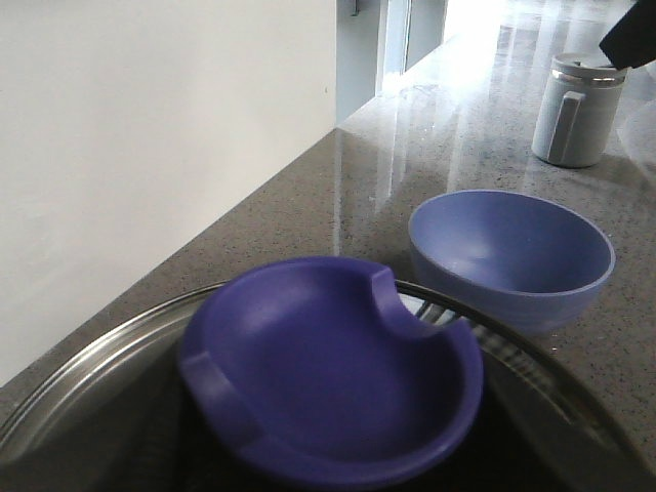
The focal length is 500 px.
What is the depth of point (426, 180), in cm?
61.4
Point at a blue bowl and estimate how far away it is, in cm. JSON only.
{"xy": [518, 256], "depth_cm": 44.7}
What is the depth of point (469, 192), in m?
0.441
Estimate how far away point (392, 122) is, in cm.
78.0
